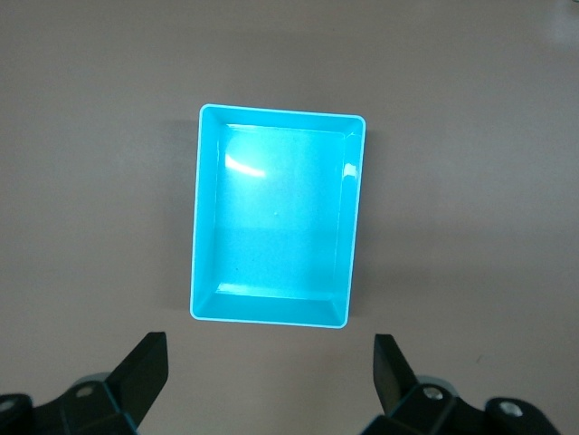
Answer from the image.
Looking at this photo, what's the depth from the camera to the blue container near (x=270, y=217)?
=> Close to 623 millimeters.
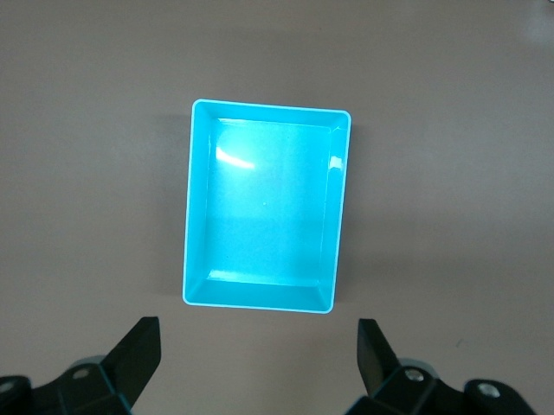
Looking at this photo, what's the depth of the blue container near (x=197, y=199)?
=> Close to 563 millimeters.
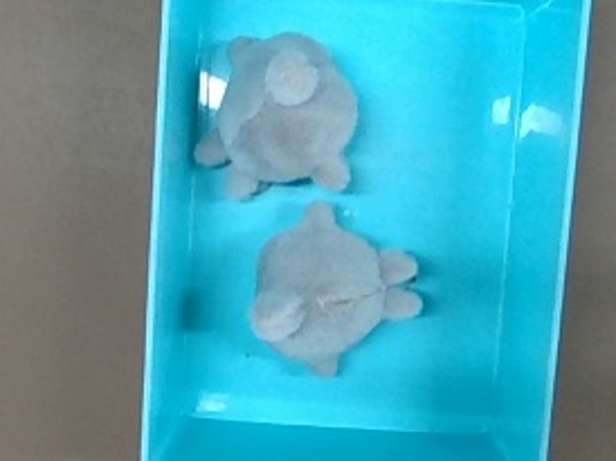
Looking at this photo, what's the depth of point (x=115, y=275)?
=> Close to 607 millimeters.
